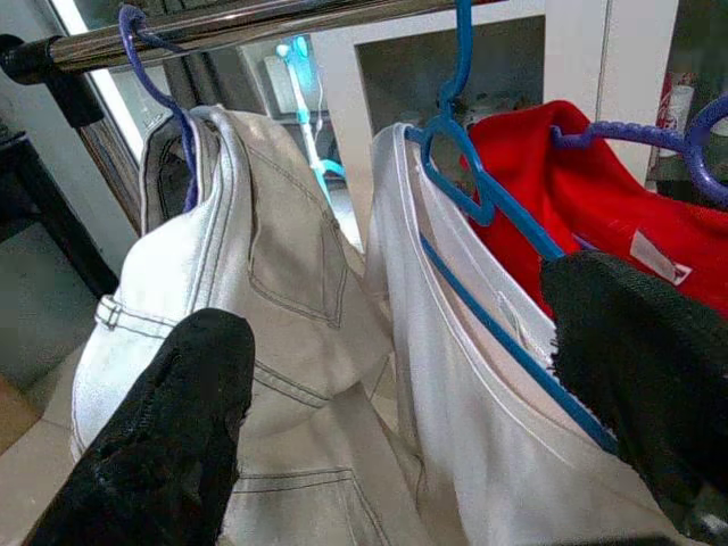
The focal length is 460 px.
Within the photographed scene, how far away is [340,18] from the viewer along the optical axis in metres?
0.237

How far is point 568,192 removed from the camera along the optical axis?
0.818 ft

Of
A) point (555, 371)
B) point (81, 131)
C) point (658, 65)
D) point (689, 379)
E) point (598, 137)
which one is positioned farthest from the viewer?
point (658, 65)

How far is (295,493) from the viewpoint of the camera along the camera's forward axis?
0.263 meters

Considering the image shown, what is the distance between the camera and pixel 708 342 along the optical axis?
6.3cm

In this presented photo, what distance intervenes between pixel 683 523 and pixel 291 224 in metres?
0.280

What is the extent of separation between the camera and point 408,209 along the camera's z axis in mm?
271

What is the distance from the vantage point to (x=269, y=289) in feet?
0.882

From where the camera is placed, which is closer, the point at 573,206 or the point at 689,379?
the point at 689,379

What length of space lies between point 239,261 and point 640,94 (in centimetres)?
51.3

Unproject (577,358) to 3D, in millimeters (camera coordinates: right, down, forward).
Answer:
(43, 18, 91)

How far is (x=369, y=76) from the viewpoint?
0.659m

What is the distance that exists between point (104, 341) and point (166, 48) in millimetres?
171

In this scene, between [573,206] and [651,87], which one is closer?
[573,206]

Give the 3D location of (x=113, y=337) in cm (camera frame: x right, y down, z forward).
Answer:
(-11.1, 3.0, 20.0)

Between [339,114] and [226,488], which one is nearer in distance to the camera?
[226,488]

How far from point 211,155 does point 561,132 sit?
0.634ft

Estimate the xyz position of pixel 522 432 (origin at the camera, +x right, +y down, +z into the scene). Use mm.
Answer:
(74, 77, 213)

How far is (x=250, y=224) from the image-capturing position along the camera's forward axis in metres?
0.262

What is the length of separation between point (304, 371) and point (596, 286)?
0.218m

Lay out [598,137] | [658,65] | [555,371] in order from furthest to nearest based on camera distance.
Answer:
1. [658,65]
2. [598,137]
3. [555,371]

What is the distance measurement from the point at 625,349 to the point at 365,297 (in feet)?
1.158

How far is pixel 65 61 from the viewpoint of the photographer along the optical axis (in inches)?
11.61
